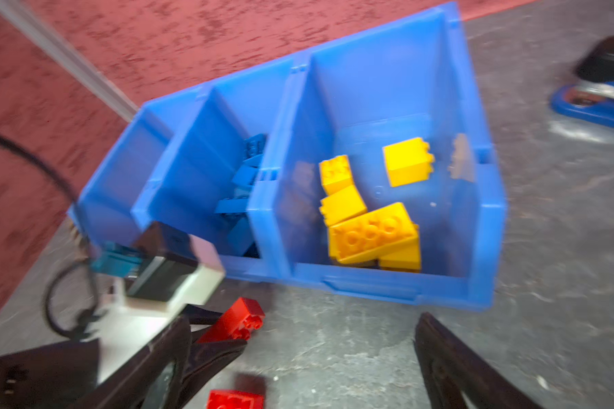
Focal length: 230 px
[request] Is the closest approach of the TCP's axis to the yellow bricks seen at <373, 233> within 50 millimeters?
A) No B) Yes
[reply] A)
[request] How far does the arm still need to advance before the fingertips are even with the containers seen at <366, 287>?
A) 186 millimeters B) 44 millimeters C) 71 millimeters D) 115 millimeters
[reply] C)
[request] Lateral offset, tool tip to the containers seen at <366, 287>?
A) 51 millimeters to the left B) 51 millimeters to the right
[reply] B)
[request] Forward gap along the gripper's axis between gripper tips and the yellow bricks seen at <373, 233>?
A) 60 millimeters B) 274 millimeters C) 100 millimeters D) 165 millimeters
[reply] C)
